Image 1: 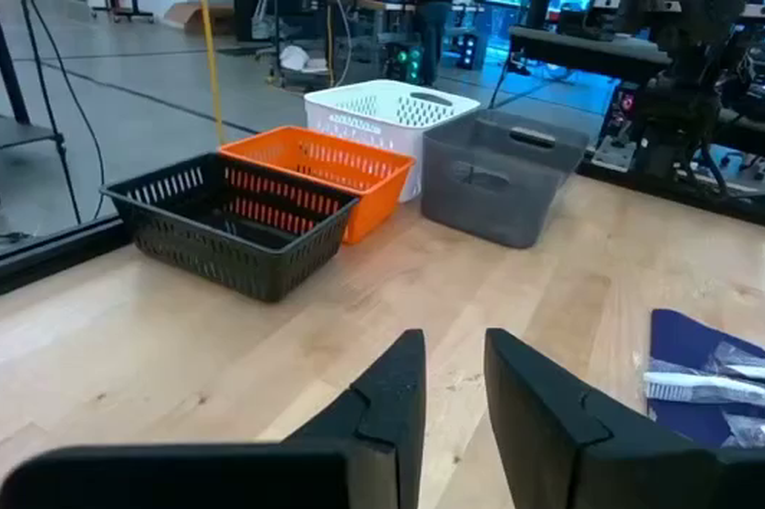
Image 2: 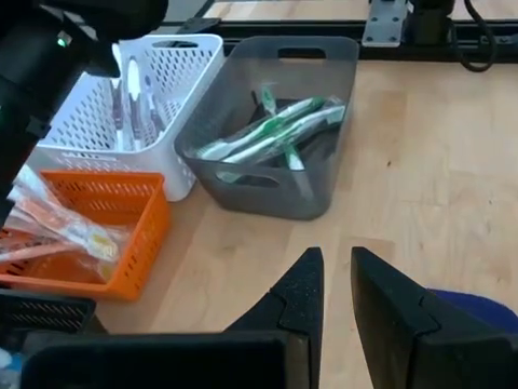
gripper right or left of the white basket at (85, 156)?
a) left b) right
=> b)
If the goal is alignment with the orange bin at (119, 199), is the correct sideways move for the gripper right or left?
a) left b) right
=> a)
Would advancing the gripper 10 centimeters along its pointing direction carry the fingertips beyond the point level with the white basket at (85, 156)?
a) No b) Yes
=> a)
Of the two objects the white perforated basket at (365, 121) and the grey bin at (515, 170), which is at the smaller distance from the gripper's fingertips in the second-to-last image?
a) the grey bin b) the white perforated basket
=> a)
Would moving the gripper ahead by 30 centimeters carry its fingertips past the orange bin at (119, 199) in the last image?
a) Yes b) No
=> a)
